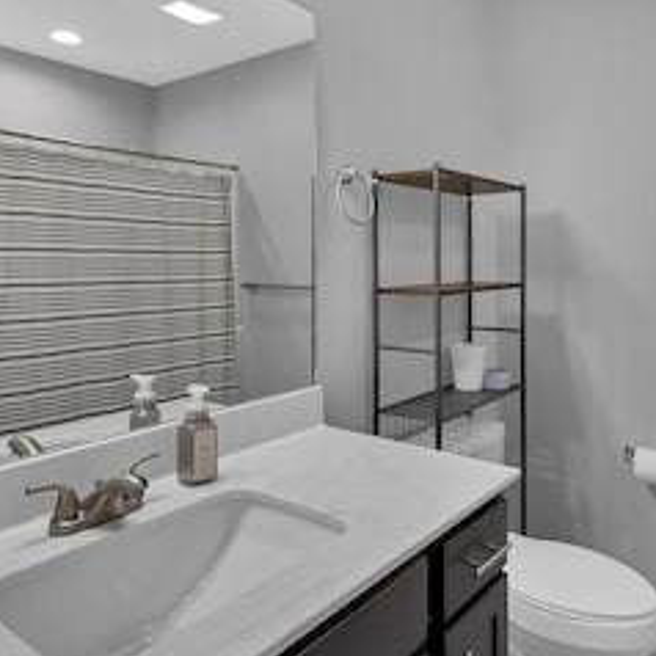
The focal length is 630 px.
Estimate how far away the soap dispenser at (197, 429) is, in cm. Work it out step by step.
Endpoints: (197, 383), (197, 486)
Actual size: about 19.3 cm
Size in the image = 486 - 383 = 103 px
Distance = focal length * actual size / size in the image = 630 * 19.3 / 103 = 118.0 cm
